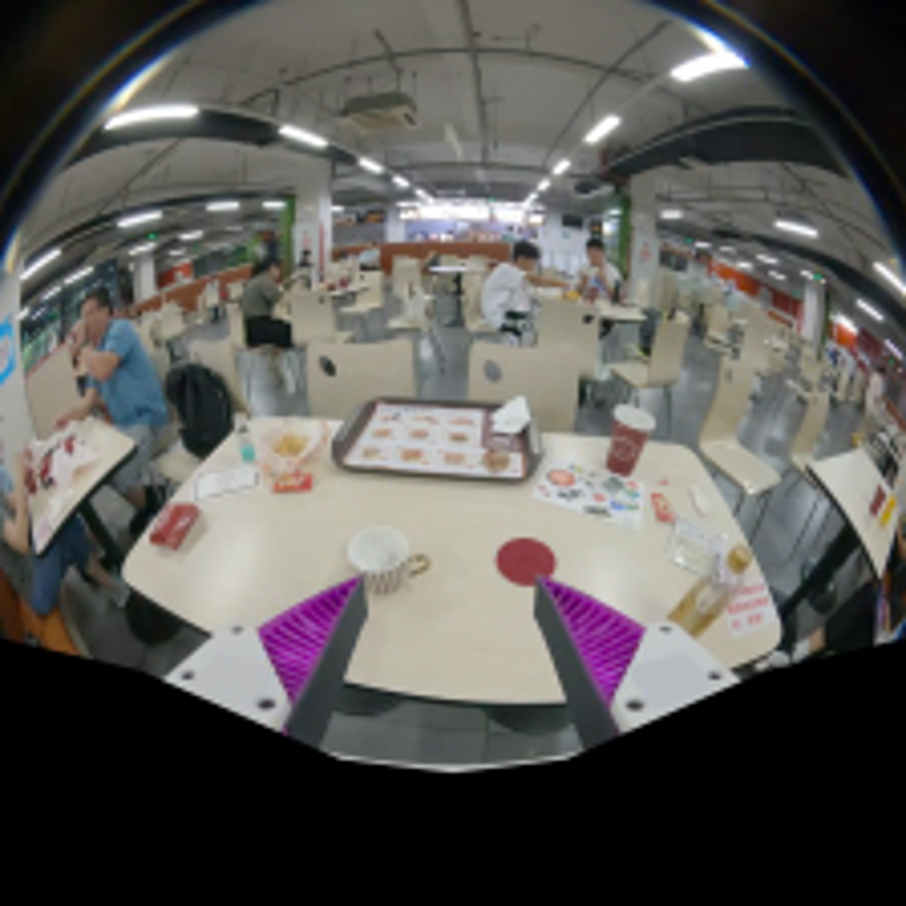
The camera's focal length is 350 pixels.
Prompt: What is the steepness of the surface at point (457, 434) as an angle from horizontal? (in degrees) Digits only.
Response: 2

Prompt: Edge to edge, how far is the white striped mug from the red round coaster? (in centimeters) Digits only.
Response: 10

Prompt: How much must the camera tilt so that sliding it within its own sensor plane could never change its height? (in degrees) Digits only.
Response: 56

